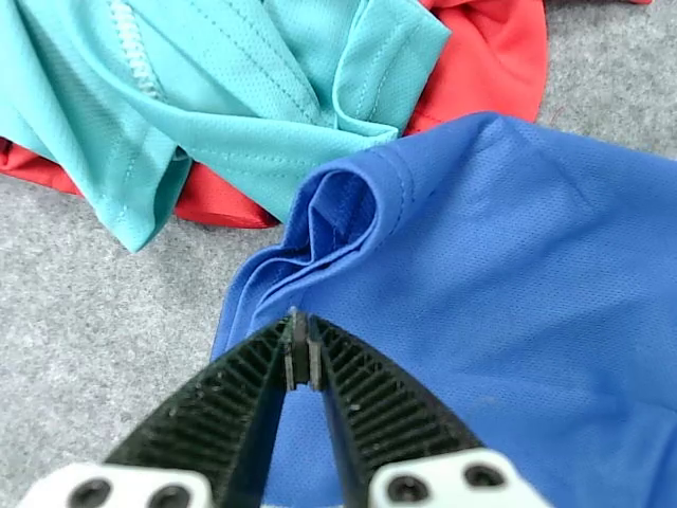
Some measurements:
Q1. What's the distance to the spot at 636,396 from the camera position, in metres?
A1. That's 0.189 metres.

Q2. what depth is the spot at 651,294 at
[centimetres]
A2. It's roughly 18.5 centimetres from the lens.

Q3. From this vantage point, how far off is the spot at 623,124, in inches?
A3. About 7.6 inches.

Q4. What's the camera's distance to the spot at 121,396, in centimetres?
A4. Its depth is about 19.4 centimetres.

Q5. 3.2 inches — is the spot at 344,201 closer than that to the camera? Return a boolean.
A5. false

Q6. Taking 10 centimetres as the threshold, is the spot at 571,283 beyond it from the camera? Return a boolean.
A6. true

